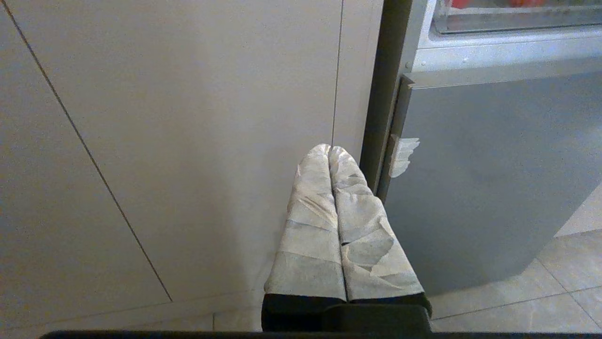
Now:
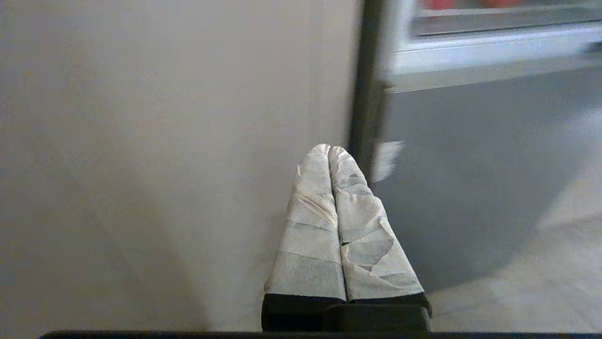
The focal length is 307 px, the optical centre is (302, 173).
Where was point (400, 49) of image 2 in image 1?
[421, 46]
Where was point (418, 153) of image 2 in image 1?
[435, 152]
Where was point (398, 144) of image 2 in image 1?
[414, 141]
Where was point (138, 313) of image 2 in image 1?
[154, 297]
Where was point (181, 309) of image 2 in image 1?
[194, 296]
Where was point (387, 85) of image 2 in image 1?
[407, 82]
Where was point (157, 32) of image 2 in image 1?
[185, 25]
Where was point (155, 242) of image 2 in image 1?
[174, 229]
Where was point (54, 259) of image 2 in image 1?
[79, 240]
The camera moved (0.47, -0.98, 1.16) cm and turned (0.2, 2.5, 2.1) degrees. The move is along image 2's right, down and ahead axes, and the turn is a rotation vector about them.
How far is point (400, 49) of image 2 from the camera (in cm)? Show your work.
In image 1: (421, 46)
Lens distortion: small
Without the rotation = (421, 46) rotated by (-0.2, -2.5, -2.1) degrees = (401, 45)
Disparity in y = 45 - 49 = -4 px, too small to triangulate
Depth: about 48.3 cm
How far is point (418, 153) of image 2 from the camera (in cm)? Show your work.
In image 1: (435, 152)
Lens distortion: small
Without the rotation = (435, 152) rotated by (-0.2, -2.5, -2.1) degrees = (419, 149)
Disparity in y = 149 - 153 = -4 px, too small to triangulate
Depth: about 59.5 cm
